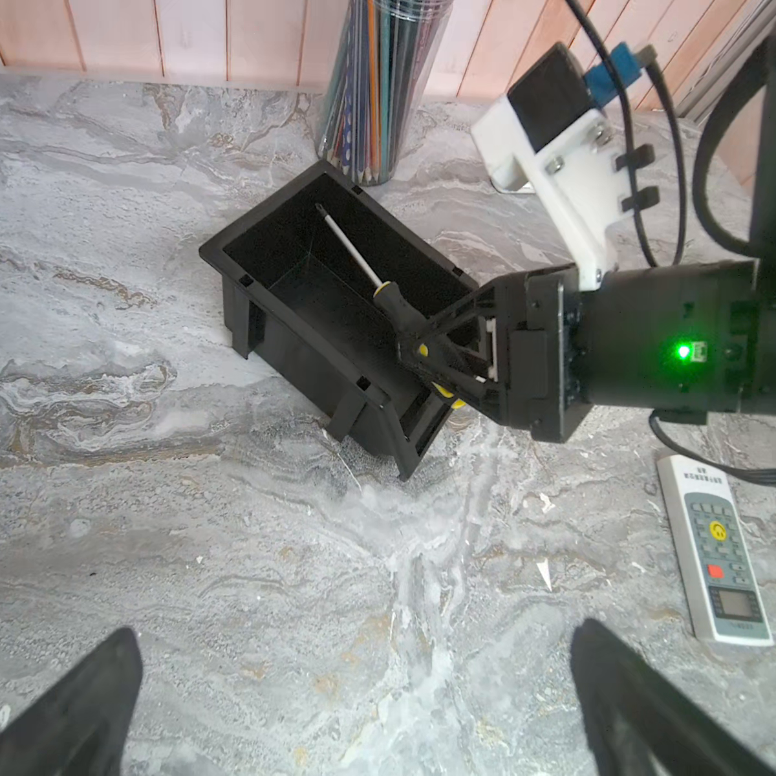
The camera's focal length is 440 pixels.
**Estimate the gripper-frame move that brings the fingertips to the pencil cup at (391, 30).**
Right: 0.030 m, then up: 0.169 m, then forward: 0.335 m

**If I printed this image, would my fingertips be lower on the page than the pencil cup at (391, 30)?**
Yes

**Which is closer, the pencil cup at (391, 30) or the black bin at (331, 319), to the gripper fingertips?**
The black bin

